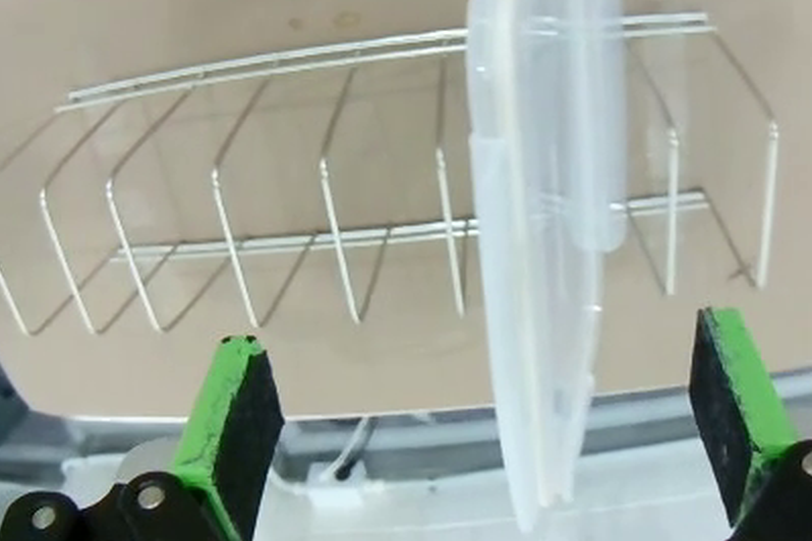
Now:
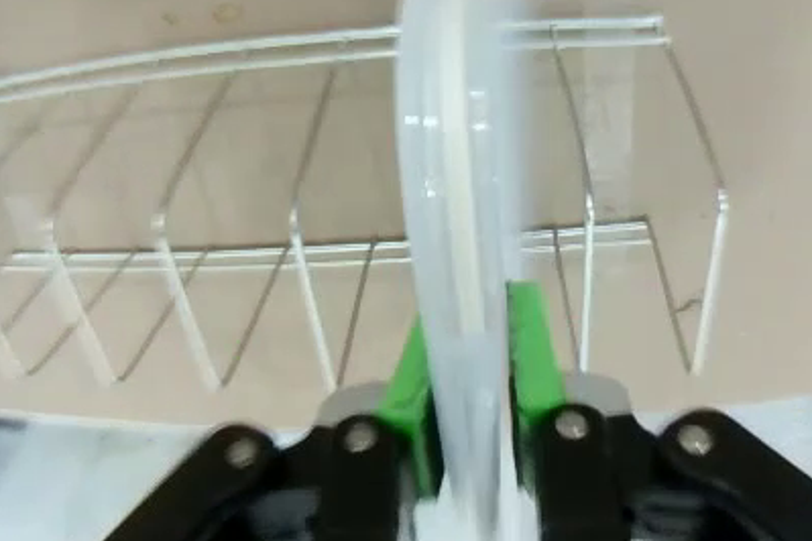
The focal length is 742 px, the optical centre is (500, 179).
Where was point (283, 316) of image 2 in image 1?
[382, 294]
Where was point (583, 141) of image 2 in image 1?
[646, 119]
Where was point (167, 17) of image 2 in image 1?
[293, 20]
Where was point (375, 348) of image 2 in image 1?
[465, 322]
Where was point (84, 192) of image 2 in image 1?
[202, 182]
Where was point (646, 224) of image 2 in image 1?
[702, 194]
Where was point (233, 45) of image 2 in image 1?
[351, 44]
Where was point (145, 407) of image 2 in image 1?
hidden
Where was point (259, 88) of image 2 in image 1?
[372, 81]
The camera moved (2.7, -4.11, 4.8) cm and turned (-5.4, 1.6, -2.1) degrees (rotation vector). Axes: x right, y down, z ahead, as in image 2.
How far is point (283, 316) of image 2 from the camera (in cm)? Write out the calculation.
Same point in image 1: (382, 294)
Lens distortion: too large to triangulate
Depth by eye ≈ 32.1 cm
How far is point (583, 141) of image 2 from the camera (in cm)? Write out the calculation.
Same point in image 1: (646, 119)
Lens distortion: small
Corrected for the turn = (646, 119) rotated by (5.4, -1.6, 2.1) degrees = (630, 53)
Shift in y = 53 - 141 = -88 px
Pixels from centre = 53 - 179 = -126 px
Depth = (focal length · move down - pixels from centre · move ahead) / shift = (742 · (-4.11) - (-126) · 4.8) / (-88) = (-3049.62 - (-604.8)) / (-88) = -2444.82 / (-88) = 27.8 cm
